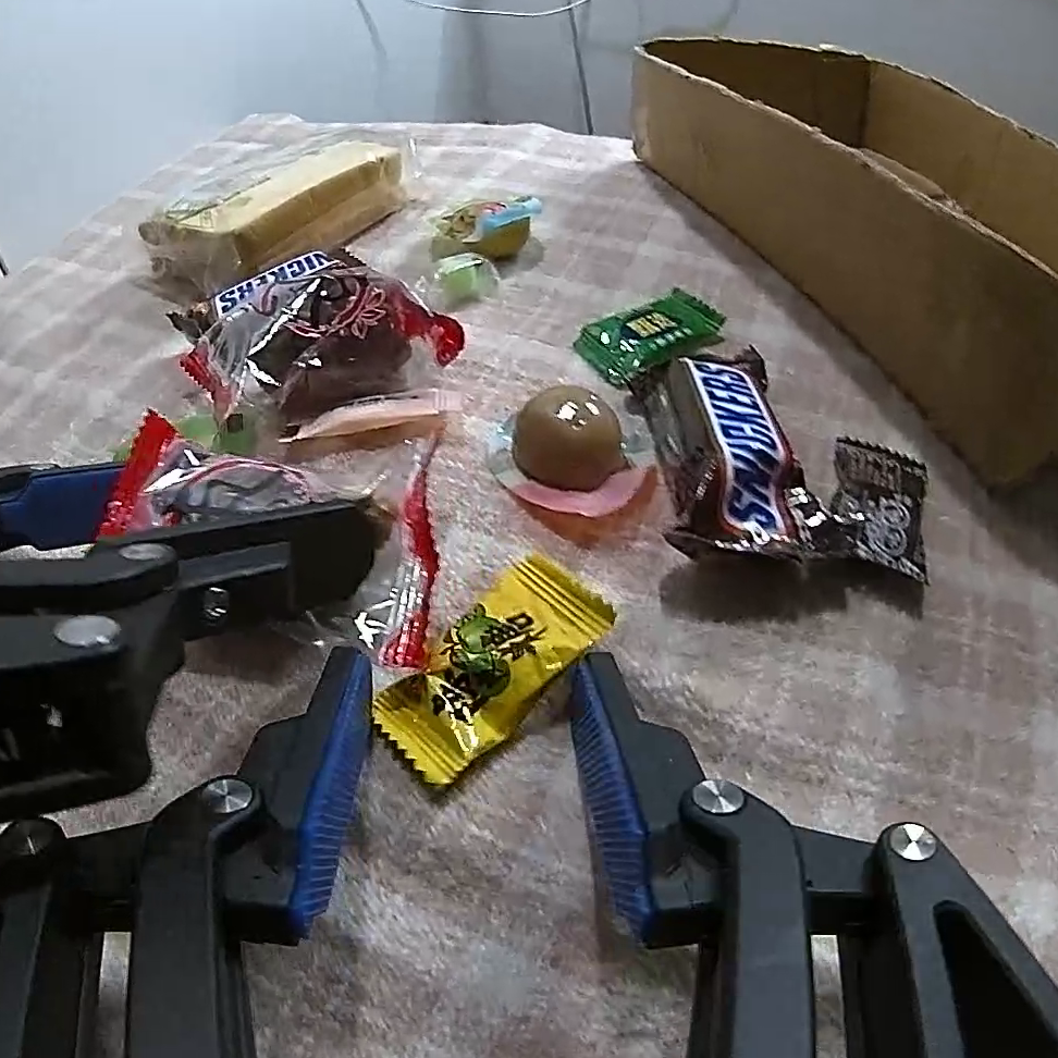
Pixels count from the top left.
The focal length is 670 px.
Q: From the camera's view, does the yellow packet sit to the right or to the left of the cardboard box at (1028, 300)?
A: left
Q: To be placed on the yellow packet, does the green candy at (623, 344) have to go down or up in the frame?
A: down
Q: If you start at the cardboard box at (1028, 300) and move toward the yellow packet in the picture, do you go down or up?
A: down
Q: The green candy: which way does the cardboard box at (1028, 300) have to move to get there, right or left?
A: left
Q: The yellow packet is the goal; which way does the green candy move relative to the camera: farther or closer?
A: closer
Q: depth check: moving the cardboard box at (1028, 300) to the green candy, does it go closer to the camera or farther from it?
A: farther
